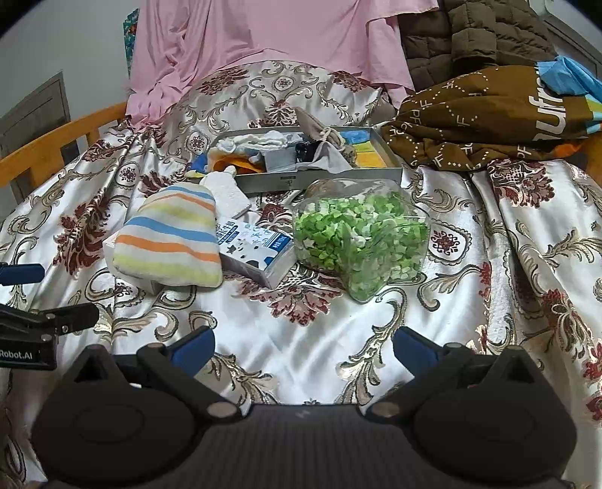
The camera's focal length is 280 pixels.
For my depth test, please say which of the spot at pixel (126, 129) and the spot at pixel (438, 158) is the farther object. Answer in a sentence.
The spot at pixel (126, 129) is farther.
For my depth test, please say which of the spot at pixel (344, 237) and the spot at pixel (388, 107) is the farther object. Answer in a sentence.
The spot at pixel (388, 107) is farther.
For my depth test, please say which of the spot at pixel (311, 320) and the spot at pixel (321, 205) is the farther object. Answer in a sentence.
The spot at pixel (321, 205) is farther.
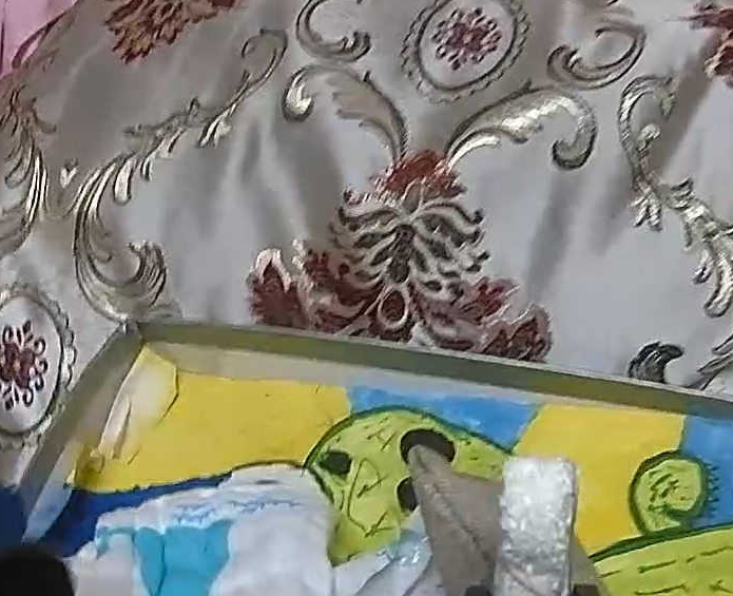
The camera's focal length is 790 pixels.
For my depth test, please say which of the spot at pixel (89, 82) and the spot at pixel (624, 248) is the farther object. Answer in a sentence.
The spot at pixel (89, 82) is farther.
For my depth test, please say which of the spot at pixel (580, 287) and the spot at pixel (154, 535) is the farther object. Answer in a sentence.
The spot at pixel (580, 287) is farther.
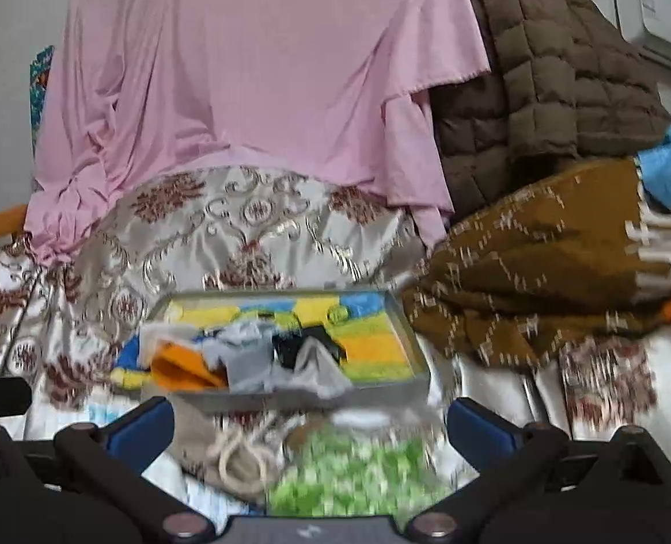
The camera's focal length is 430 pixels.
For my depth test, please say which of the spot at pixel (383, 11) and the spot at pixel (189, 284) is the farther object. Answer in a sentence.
The spot at pixel (383, 11) is farther.
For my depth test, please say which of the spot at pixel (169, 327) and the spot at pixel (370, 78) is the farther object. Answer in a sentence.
The spot at pixel (370, 78) is farther.
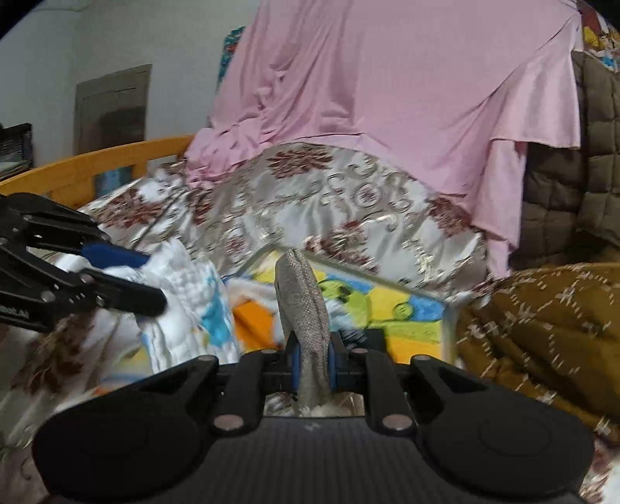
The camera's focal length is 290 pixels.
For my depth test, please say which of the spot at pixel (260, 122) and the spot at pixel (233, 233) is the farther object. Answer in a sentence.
The spot at pixel (260, 122) is farther.
